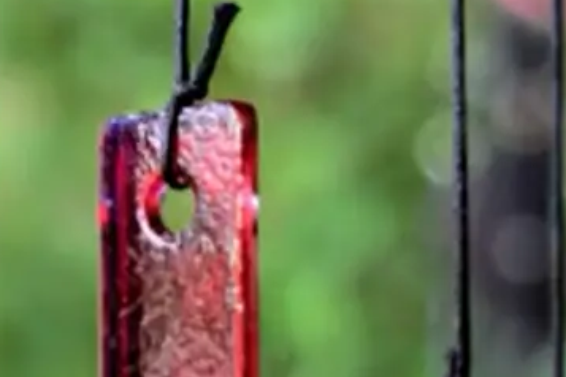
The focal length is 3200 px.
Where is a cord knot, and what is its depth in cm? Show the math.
Location: (194, 89)
Edge pixels: (164, 182), (227, 2)
Size in the image = sqrt((227 - 164)^2 + (182 - 2)^2) = 191 px
Real size ≈ 2.9 cm
Depth = focal length * real size / size in the image = 3200 * 2.9 / 191 = 48.6 cm
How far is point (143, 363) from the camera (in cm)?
48.5
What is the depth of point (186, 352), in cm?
48.5
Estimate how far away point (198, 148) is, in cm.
48.6
